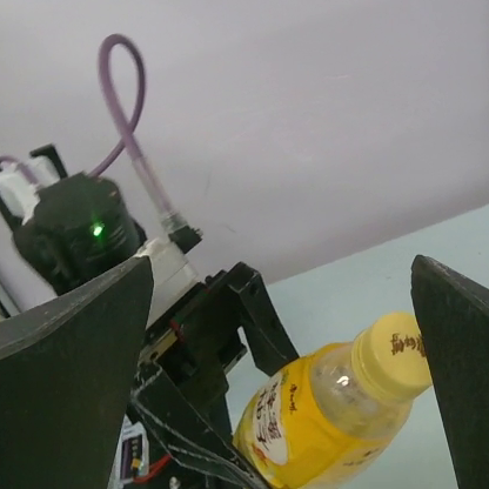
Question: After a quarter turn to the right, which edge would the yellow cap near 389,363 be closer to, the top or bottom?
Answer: Bottom.

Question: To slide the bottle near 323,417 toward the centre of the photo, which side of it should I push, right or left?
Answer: Right.

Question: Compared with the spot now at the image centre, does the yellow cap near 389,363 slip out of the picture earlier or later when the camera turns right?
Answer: Later.

